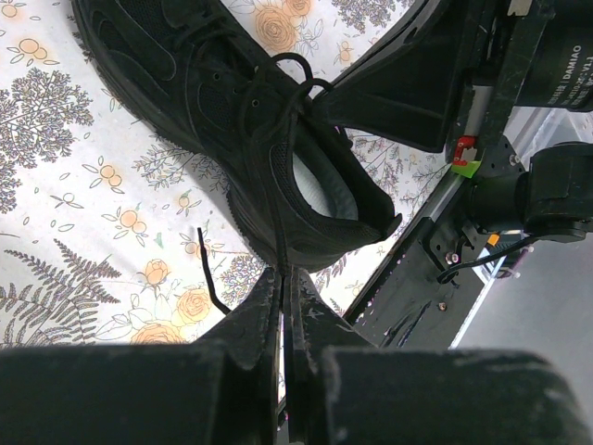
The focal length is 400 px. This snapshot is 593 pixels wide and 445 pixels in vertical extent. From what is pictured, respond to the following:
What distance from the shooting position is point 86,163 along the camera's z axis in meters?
0.281

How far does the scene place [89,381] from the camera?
3.1 cm

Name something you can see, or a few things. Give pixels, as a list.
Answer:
- thin black lace [280, 243]

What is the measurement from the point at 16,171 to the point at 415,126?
255mm

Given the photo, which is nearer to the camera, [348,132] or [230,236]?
[230,236]

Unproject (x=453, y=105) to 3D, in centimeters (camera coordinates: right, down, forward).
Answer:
(7.9, -5.9, 20.0)

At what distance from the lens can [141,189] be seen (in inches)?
11.72

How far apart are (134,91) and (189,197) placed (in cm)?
8.6

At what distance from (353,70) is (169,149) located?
161 mm

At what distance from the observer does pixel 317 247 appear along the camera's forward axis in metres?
0.282

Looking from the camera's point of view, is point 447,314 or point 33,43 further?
point 447,314

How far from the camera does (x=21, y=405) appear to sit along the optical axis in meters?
0.030

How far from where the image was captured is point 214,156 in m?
0.267

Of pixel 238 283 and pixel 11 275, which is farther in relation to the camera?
pixel 238 283

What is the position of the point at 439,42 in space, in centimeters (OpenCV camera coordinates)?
(6.6, -8.3, 18.4)

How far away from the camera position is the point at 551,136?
573 millimetres

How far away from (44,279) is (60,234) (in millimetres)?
32

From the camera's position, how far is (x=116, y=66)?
0.268 meters
